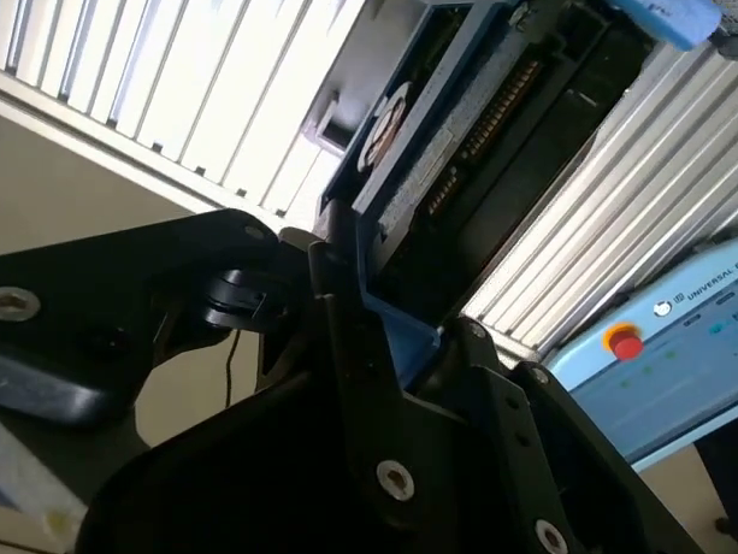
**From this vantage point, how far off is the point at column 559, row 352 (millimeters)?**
509 mm

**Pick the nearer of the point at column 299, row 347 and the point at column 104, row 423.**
The point at column 104, row 423

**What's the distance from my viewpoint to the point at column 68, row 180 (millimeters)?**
422 mm

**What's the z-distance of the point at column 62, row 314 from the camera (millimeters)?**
68 mm

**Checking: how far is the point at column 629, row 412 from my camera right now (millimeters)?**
546 mm

